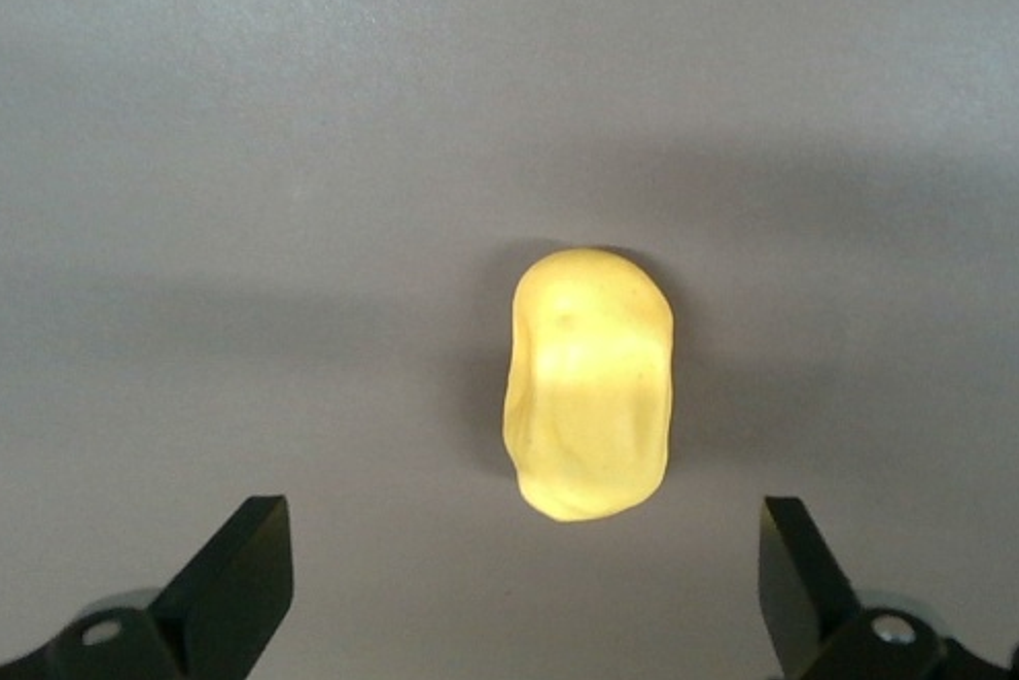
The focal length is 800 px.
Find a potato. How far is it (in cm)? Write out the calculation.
Position in the image: (589, 384)
Edge pixels: (588, 248), (588, 520)
Apparent size = 520 - 248 = 272 px
Physical size ≈ 8.5 cm
Depth = focal length · physical size / apparent size = 800 · 8.5 / 272 = 25.0 cm
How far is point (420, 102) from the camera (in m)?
0.273
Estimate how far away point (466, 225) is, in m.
0.281
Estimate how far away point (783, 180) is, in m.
0.277
